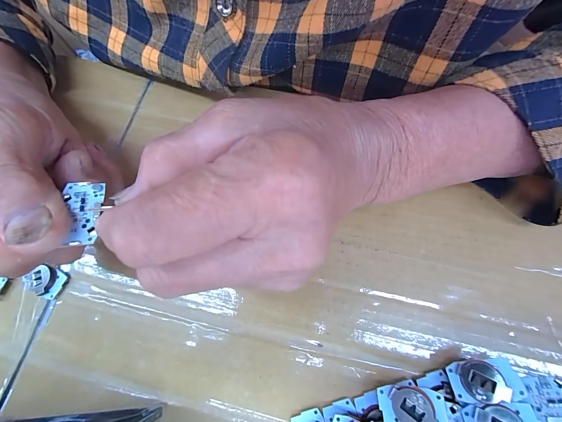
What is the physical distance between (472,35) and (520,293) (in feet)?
0.493

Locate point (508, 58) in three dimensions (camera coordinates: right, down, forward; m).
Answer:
(0.122, -0.082, 0.139)

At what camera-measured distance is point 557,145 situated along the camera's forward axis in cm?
12.9

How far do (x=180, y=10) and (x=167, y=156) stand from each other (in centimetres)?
14.2

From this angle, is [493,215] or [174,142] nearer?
[174,142]

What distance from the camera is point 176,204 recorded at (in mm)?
71

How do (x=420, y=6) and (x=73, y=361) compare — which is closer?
(x=420, y=6)

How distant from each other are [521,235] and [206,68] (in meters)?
0.241

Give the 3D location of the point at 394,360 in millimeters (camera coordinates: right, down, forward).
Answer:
(67, 88, 153)

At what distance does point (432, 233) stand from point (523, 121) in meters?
0.077

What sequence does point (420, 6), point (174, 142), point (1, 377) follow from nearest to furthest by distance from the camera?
point (174, 142), point (420, 6), point (1, 377)

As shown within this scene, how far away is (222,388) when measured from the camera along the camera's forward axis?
5.91 inches

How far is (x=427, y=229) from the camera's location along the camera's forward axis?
174 millimetres

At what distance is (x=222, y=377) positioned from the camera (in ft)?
0.499

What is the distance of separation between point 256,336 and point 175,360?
1.98 inches

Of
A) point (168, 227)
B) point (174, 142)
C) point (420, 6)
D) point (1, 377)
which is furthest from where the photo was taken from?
point (1, 377)

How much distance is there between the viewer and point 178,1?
17.3 centimetres

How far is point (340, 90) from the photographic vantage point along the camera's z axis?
0.195 m

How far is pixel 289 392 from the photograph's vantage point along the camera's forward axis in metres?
0.149

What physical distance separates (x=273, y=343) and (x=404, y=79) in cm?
18.5

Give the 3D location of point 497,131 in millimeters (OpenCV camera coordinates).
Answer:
(108, -40, 130)

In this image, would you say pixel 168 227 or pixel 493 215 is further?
pixel 493 215

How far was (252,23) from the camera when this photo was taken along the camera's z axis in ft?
0.560
